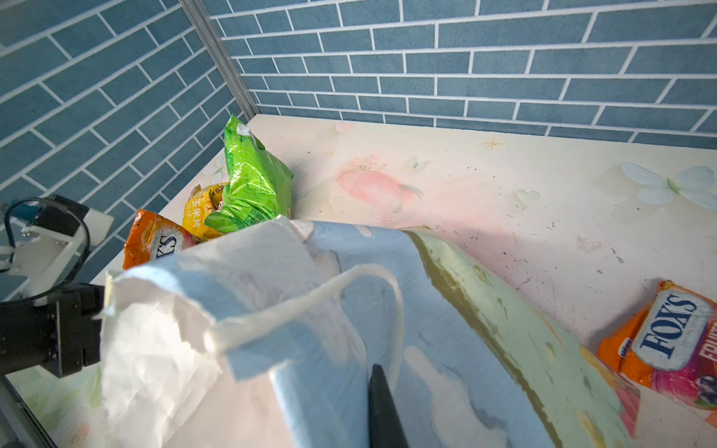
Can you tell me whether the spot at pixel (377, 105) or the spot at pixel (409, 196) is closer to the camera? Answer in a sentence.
Weighing the spot at pixel (377, 105) against the spot at pixel (409, 196) for camera distance, the nearer is the spot at pixel (409, 196).
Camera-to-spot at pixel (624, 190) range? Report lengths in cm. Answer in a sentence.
From where the picture was taken, the spot at pixel (624, 190) is about 37.9 cm away.
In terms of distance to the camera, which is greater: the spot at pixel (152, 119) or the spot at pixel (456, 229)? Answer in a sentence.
Of the spot at pixel (152, 119) and the spot at pixel (456, 229), the one with the larger depth is the spot at pixel (152, 119).
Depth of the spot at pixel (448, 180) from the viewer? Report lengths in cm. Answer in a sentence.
The spot at pixel (448, 180) sits 45.9 cm from the camera.
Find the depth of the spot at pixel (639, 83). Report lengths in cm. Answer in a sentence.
The camera's distance to the spot at pixel (639, 83) comes out to 38.0 cm.
